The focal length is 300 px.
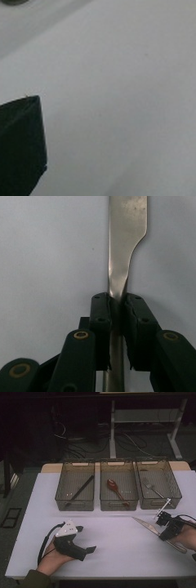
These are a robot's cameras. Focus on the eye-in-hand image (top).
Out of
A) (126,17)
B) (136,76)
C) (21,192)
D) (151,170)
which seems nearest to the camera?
(21,192)

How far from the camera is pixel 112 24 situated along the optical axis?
201 mm

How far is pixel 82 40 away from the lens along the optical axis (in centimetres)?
19.2

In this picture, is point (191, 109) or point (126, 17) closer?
point (191, 109)

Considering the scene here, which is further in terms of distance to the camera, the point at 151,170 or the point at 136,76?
the point at 136,76

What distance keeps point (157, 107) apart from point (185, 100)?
0.054 feet

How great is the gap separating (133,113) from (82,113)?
2.6 cm

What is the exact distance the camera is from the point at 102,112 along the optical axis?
0.519 feet

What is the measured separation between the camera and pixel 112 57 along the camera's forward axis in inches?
7.18

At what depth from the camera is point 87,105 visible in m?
0.16

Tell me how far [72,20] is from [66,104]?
0.227 ft

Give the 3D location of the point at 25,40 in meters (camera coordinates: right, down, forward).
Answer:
(-0.042, -0.035, 0.193)

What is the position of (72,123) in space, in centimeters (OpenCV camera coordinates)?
(-1.2, 1.3, 15.5)

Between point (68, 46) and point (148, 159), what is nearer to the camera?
point (148, 159)

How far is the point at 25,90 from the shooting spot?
16.9 centimetres

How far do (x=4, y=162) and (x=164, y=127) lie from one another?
9.2 centimetres

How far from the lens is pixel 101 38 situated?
19.3cm

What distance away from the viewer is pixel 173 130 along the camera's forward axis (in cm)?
14.9

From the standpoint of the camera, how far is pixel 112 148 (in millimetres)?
145

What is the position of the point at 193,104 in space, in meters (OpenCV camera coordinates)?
(0.052, 0.004, 0.158)

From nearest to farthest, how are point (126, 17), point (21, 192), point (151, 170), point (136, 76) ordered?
point (21, 192), point (151, 170), point (136, 76), point (126, 17)

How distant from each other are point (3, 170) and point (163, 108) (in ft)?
0.33

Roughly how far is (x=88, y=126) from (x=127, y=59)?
5.0cm
